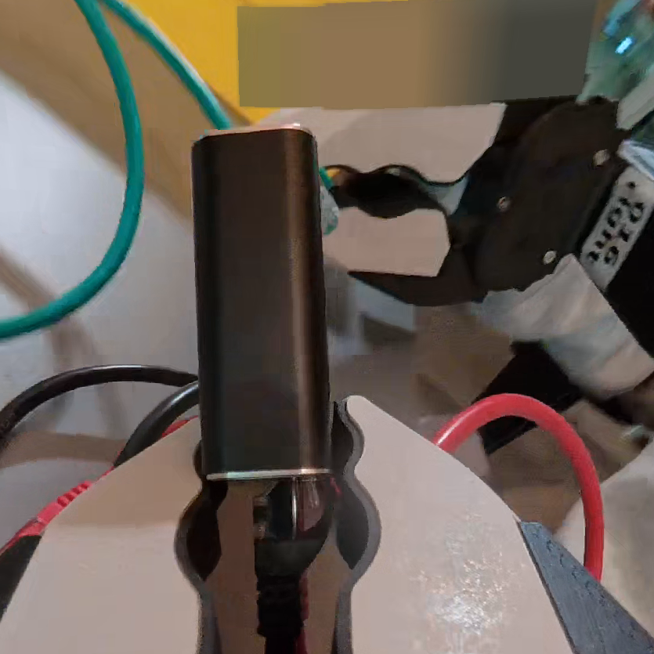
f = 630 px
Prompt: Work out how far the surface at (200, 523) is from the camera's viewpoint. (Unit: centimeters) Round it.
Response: 10 centimeters

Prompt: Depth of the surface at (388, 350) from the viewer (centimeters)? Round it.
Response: 37 centimeters

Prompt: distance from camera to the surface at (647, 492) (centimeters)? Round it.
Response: 34 centimeters

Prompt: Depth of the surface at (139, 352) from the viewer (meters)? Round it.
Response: 0.24 meters

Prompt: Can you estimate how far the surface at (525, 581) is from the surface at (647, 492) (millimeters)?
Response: 303 millimeters

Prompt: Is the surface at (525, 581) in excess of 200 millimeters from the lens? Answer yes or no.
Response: no

